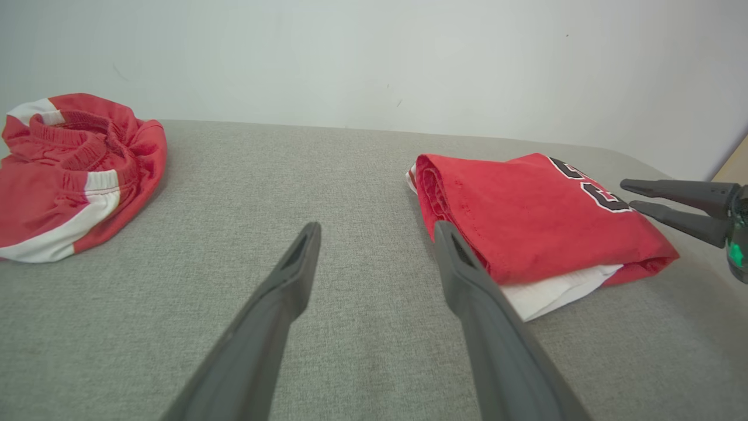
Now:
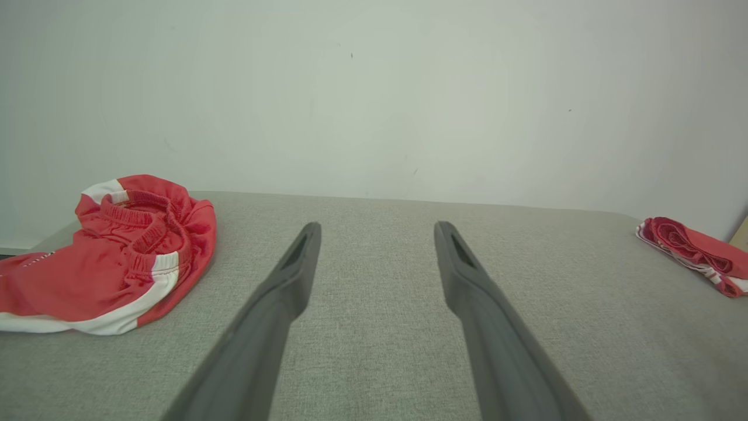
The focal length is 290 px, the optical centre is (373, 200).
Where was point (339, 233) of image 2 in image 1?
[310, 157]
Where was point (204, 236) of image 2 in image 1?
[151, 157]
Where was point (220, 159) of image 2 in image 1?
[179, 88]
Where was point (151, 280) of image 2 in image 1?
[85, 201]
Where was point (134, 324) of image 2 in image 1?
[70, 250]
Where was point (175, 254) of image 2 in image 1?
[113, 172]
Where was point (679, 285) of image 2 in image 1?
hidden
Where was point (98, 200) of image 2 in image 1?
[26, 121]
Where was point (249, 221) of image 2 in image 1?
[208, 146]
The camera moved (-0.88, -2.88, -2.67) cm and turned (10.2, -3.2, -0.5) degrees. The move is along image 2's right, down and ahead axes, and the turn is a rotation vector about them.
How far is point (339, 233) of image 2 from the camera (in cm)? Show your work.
In image 1: (310, 157)
Lens distortion: small
Without the rotation = (310, 157) rotated by (-10.2, 3.2, 0.5) degrees = (328, 209)
Shift in y = 209 - 233 = -24 px
Pixels from centre = 209 - 200 = 9 px
Depth = (focal length · move down - pixels from centre · move ahead) / shift = (290 · (-2.88) - 9 · (-2.67)) / (-24) = (-835.2 - (-24.03)) / (-24) = -811.17 / (-24) = 33.8 cm
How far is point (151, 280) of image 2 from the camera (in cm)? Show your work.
In image 1: (85, 201)
Lens distortion: too large to triangulate
Estimated depth ≈ 21.4 cm
